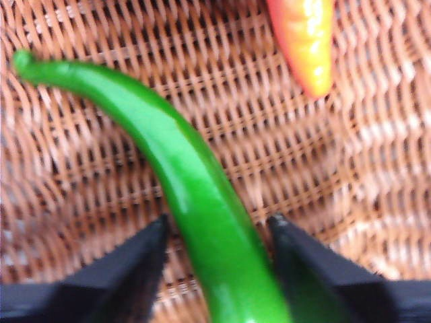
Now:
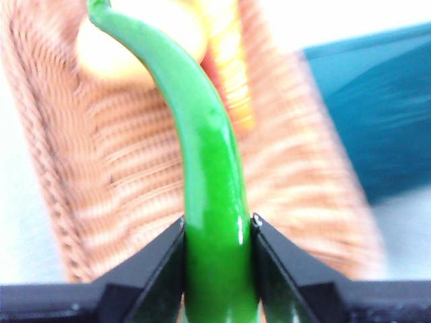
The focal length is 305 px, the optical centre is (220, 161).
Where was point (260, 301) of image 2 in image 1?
moved
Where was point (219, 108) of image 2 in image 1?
moved
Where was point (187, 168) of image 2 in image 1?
moved
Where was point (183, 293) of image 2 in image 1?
moved
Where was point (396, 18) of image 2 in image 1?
out of view
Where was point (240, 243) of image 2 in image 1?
moved
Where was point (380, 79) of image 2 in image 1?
out of view
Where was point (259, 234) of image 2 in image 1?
on the gripper
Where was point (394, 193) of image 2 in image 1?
out of view
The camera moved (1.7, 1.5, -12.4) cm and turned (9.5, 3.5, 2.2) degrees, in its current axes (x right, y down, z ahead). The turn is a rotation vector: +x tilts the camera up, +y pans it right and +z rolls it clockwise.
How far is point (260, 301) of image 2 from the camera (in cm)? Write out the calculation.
Match in image 1: it moved, so can't triangulate
Depth by eye: about 11.0 cm
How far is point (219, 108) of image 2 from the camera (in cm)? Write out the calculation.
Match in image 1: it moved, so can't triangulate
Depth by eye: about 11.5 cm
